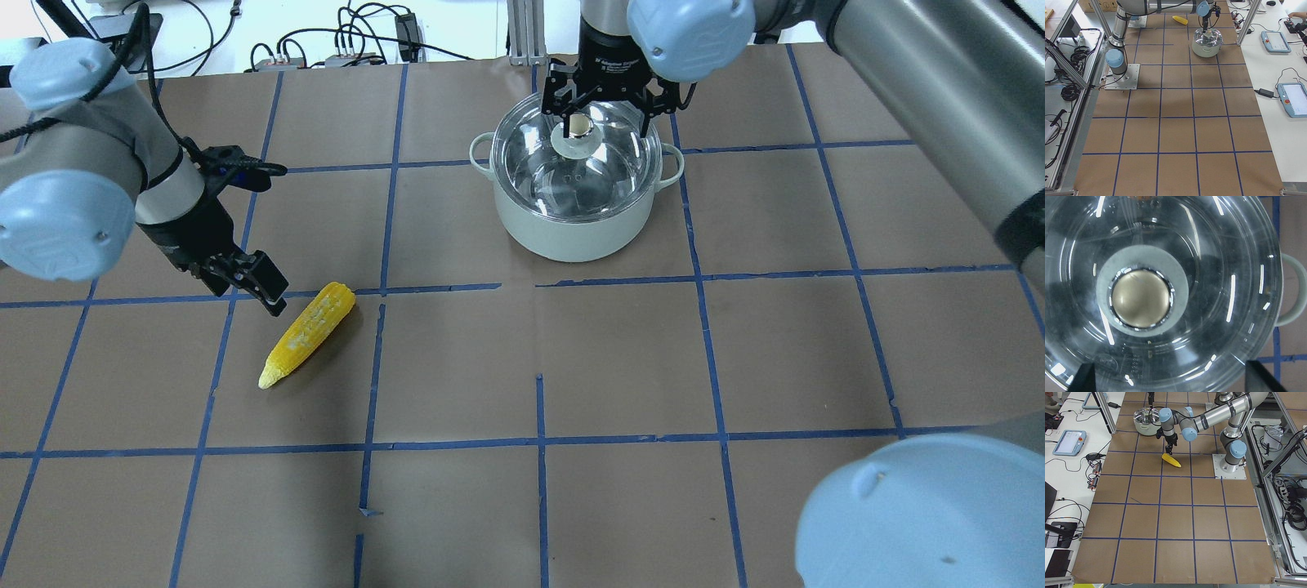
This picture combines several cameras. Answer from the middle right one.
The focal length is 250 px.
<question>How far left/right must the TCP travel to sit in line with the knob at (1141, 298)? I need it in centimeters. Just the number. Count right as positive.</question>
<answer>-1.7</answer>
